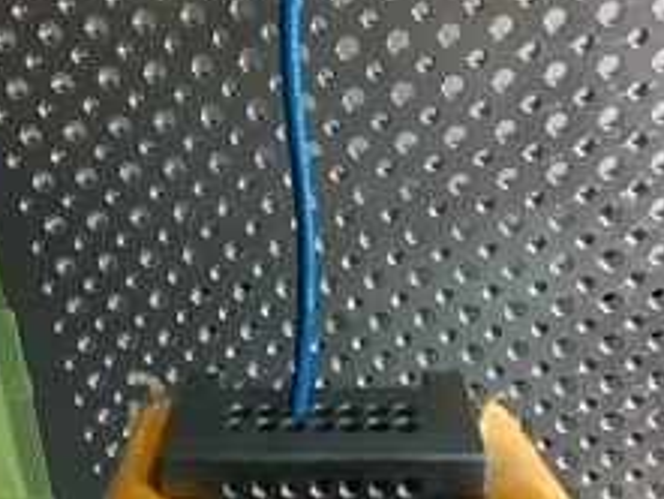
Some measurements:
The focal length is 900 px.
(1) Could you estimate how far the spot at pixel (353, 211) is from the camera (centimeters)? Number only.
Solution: 39
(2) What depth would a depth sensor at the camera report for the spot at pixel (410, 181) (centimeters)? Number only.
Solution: 38
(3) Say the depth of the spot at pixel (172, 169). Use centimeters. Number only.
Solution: 39
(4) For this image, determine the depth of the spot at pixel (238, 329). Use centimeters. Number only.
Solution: 41
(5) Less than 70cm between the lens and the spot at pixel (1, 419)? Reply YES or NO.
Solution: YES
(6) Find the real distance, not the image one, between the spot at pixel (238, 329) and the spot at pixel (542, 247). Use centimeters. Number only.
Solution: 14
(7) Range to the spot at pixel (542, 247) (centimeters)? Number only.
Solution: 39
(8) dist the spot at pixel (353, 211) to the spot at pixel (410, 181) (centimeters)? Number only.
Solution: 3
